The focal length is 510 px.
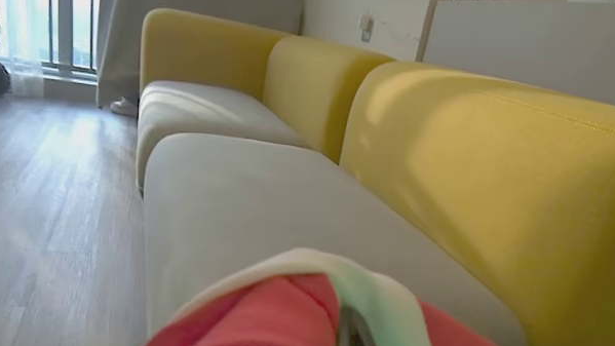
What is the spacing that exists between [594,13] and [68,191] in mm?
1700

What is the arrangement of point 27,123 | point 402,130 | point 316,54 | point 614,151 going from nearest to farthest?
point 614,151 → point 402,130 → point 316,54 → point 27,123

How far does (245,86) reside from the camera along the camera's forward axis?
107.09 inches

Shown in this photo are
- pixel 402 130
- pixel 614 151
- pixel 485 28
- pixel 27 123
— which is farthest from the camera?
pixel 27 123

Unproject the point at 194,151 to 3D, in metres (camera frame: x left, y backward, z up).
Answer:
(0.287, -1.324, 0.052)

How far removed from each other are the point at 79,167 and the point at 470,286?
1.781 metres

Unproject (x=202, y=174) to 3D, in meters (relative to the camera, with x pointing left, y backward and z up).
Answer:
(0.232, -1.148, -0.005)

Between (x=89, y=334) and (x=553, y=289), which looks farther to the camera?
(x=89, y=334)

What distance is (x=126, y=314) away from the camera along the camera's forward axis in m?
1.162

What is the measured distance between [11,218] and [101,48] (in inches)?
73.02

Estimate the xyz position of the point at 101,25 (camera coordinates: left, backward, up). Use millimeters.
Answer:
(1222, -3181, 865)

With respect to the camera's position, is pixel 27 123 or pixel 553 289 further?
pixel 27 123

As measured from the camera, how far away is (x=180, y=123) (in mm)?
1673

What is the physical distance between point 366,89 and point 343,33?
1.119 metres

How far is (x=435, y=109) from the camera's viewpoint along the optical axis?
3.837 ft

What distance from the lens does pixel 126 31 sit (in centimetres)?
310.7

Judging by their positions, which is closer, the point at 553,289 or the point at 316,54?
the point at 553,289

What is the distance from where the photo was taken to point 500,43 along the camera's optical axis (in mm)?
1454

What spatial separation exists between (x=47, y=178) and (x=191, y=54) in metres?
1.031

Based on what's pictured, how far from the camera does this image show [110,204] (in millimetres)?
1777

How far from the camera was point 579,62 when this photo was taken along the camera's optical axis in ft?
3.857

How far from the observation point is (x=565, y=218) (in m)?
0.762

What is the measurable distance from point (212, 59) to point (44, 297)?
1.736 metres
